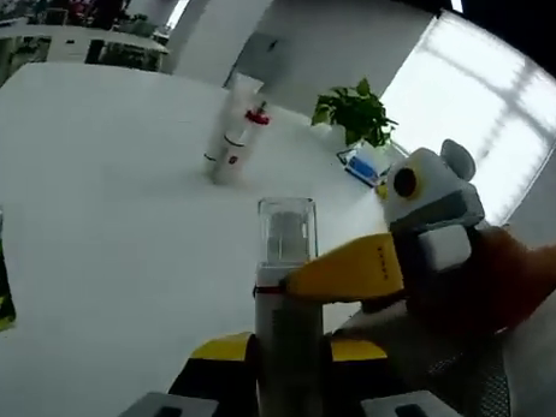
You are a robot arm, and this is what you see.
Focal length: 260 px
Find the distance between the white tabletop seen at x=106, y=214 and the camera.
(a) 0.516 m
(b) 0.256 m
b
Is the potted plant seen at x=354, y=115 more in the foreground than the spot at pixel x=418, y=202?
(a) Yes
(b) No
b
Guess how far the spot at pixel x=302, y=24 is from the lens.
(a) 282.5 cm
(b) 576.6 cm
a
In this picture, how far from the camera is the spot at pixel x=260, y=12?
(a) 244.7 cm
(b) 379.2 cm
a
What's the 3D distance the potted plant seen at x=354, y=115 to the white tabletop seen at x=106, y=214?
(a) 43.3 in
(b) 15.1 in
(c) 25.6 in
a
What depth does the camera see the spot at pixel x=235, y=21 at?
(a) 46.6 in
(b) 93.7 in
b
